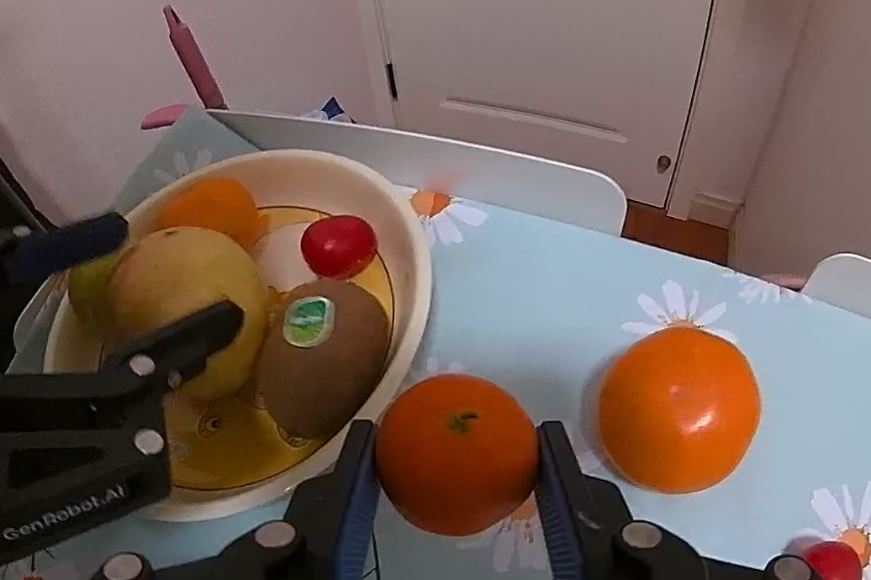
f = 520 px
Input: Based on the image, is the small orange seen at (458, 456) more than 3 in across?
Options: No | Yes
Output: No
Input: camera-relative depth of the small glossy red fruit seen at (336, 245) versus the small orange seen at (458, 456): closer or farther?
Options: farther | closer
Output: farther
Input: Relative to the photo, should the small glossy red fruit seen at (336, 245) be pushed down or up so it arrives at the small orange seen at (458, 456)?
Options: down | up
Output: down
